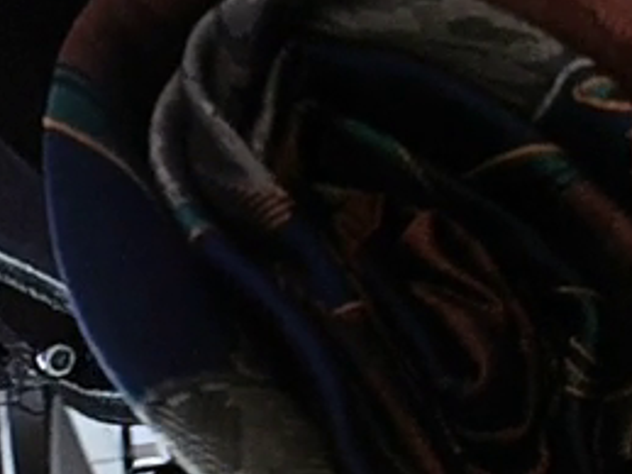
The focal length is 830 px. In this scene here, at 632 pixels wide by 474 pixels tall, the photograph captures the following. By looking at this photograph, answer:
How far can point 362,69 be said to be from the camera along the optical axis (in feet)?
0.260

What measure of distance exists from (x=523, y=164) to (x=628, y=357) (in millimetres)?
20

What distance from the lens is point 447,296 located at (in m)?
0.075

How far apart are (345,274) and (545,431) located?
0.074 ft

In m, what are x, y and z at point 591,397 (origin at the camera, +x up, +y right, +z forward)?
(-0.014, 0.023, 0.068)

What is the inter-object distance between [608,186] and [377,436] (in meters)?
0.028

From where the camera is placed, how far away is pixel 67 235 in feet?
0.223

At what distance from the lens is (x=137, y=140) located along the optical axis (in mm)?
74

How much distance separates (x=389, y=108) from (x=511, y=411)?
0.031m

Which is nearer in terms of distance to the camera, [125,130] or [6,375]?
[125,130]

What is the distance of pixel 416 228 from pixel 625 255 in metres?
0.020

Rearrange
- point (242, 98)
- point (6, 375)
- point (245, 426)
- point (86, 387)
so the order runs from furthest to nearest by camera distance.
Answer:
point (6, 375)
point (86, 387)
point (242, 98)
point (245, 426)

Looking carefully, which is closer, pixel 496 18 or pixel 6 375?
pixel 496 18

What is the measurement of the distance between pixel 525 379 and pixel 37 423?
1.191 metres

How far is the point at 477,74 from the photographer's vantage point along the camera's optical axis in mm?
76

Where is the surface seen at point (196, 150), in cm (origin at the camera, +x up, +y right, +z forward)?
(0.8, -1.1, 7.3)

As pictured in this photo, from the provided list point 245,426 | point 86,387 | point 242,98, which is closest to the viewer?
point 245,426

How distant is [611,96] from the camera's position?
0.067 metres

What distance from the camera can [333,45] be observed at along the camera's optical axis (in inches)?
3.19

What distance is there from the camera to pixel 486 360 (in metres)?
0.072

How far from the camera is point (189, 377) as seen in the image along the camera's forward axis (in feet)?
0.195

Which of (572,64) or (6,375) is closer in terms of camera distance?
(572,64)

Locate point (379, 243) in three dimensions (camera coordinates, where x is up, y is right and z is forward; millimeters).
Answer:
(-1, 6, 77)
